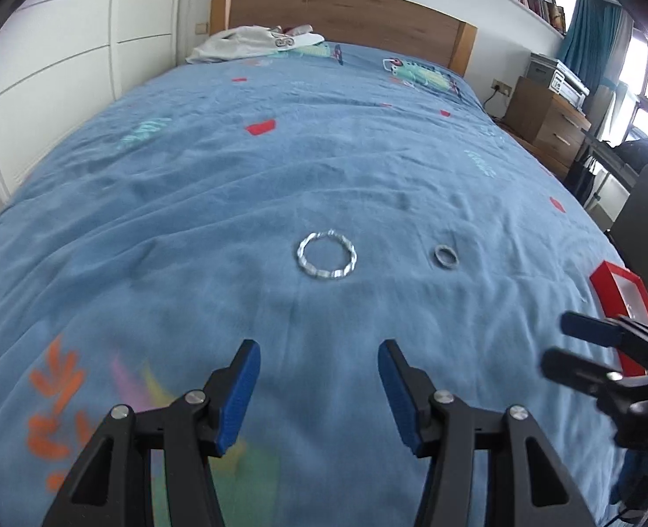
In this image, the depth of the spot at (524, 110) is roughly 121 centimeters.
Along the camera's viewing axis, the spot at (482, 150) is 44 centimeters out.
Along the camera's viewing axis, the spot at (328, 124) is 33 centimeters out.
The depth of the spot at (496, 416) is 6 centimeters.
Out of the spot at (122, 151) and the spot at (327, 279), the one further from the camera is the spot at (122, 151).
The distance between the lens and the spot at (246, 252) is 17 centimeters.
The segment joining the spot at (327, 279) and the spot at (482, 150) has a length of 48 centimeters.
